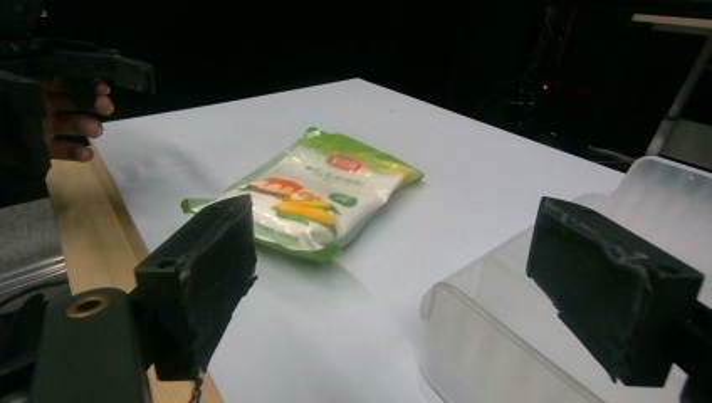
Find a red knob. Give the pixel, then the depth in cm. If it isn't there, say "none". none
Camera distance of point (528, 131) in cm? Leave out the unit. 187
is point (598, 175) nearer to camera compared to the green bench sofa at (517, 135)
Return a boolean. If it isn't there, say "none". none
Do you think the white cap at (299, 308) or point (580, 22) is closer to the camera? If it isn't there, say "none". none
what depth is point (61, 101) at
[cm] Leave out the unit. 33
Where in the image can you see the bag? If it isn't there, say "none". (309, 192)
